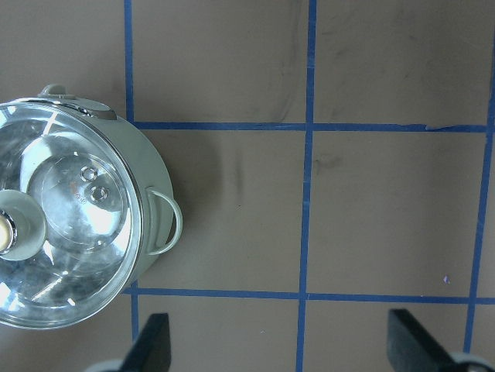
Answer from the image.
Q: How much should the hand move in the plane normal to the approach direction to point right at the lid at (x=71, y=208)? Round it.
A: left: 9 inches / up: 0 inches
